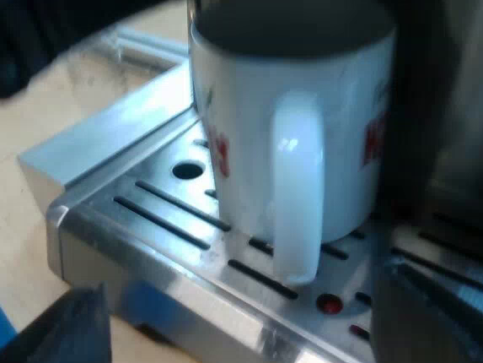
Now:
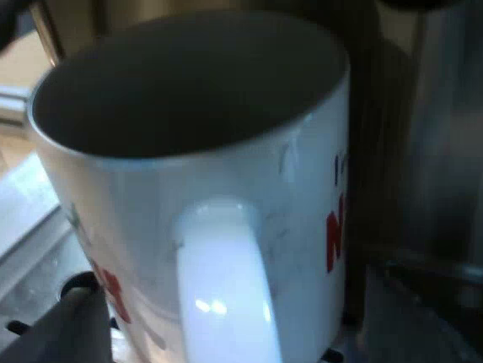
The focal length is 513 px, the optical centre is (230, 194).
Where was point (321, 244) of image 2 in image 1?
[360, 143]
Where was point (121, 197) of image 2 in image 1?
[243, 85]
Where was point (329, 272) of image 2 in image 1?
[364, 165]
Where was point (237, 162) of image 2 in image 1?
[314, 71]
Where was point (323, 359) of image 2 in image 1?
[350, 234]
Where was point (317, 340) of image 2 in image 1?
[348, 218]
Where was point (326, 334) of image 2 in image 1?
[355, 217]
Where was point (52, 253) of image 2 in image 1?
[168, 146]
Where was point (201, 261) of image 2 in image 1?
[285, 120]
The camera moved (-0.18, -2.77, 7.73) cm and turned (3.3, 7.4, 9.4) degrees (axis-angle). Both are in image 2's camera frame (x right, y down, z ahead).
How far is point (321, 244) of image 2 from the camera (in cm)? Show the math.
Same point in image 1: (360, 143)
Lens distortion: small
Corrected for the turn = (360, 143) rotated by (-3.3, -7.4, -9.4) degrees = (284, 159)
Disparity in y = 159 - 244 = -85 px
Pixels from centre = 159 - 194 = -35 px
Depth = (focal length * move down - pixels from centre * move ahead) / disparity = (513 * (-2.77) - (-35) * 7.73) / (-85) = (-1421.01 - (-270.55)) / (-85) = -1150.46 / (-85) = 13.5 cm
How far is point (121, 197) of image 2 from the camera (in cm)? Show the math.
Same point in image 1: (243, 85)
Lens distortion: small
Corrected for the turn = (243, 85) rotated by (-3.3, -7.4, -9.4) degrees = (161, 120)
Disparity in y = 120 - 197 = -77 px
Pixels from centre = 120 - 194 = -74 px
Depth = (focal length * move down - pixels from centre * move ahead) / disparity = (513 * (-2.77) - (-74) * 7.73) / (-77) = (-1421.01 - (-572.02)) / (-77) = -848.99 / (-77) = 11.0 cm
